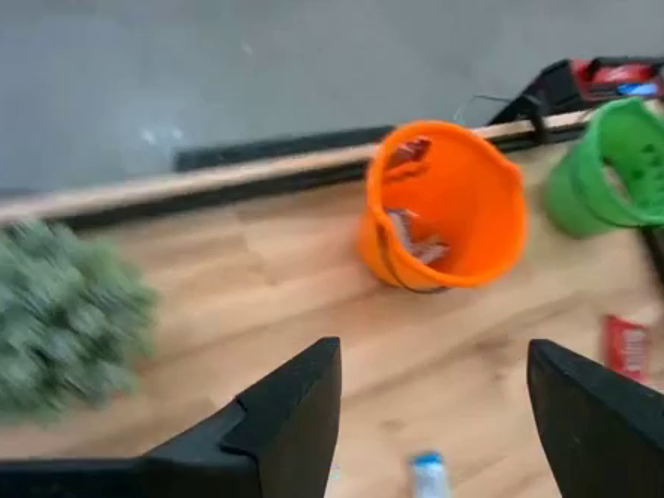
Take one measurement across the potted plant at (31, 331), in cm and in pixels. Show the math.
Actual size ≈ 13.8 cm
Edge pixels: (31, 222), (31, 420)
Size in the image = 420 − 222 = 198 px
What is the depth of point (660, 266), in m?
0.727
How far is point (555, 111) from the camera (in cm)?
147.7
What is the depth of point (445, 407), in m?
0.546
